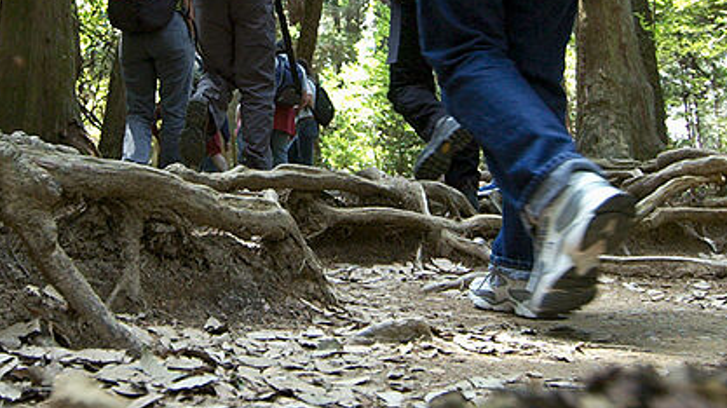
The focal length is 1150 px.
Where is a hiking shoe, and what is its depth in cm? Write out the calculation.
Position in the image: (574, 243)
Endpoints: (537, 318), (605, 180)
Size in pixels = √((605 − 537)² + (318 − 180)²) = 154 px
True size ≈ 25.1 cm
Distance from the camera = focal length × true size ÷ size in pixels = 1150 × 25.1 ÷ 154 = 187.4 cm
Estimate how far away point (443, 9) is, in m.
2.277
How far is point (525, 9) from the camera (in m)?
2.405
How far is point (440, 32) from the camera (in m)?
2.293
